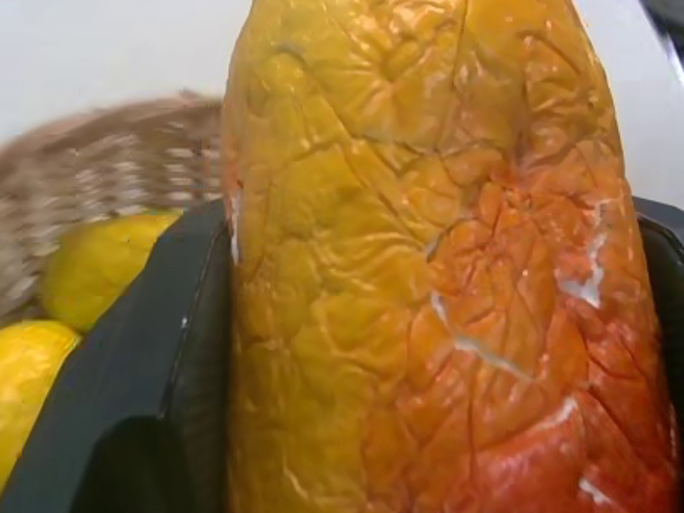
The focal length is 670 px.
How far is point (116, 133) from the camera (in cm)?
25.8
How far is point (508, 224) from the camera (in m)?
0.069
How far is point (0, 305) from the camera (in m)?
0.249
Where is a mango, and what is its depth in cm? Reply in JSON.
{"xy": [446, 246], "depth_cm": 6.7}
